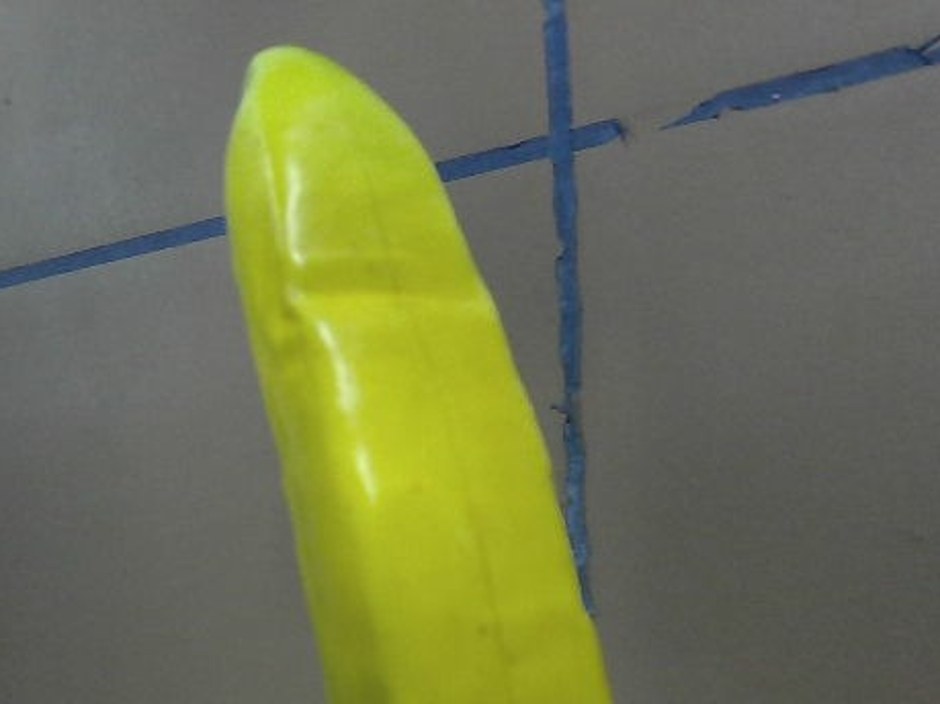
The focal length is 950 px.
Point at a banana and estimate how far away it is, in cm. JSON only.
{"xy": [467, 694], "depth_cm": 11.8}
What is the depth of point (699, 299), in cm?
34.7
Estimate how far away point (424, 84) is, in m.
0.42
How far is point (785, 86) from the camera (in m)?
0.35
